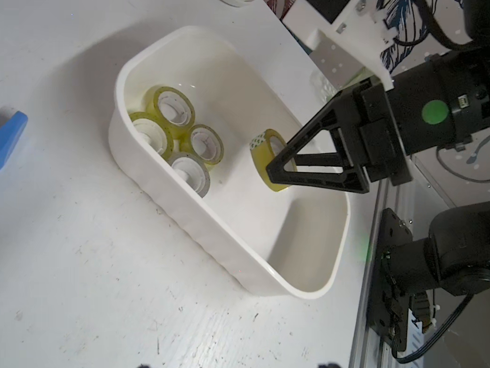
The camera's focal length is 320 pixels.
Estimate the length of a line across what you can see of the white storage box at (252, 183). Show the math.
Physical size: about 24.4 cm
Edges: (129, 60), (337, 268)
Size in the image = sqrt((337 - 129)^2 + (268 - 60)^2) = 294 px
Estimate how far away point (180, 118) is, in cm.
31.6
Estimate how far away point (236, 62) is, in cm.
32.8
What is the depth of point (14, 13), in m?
0.27
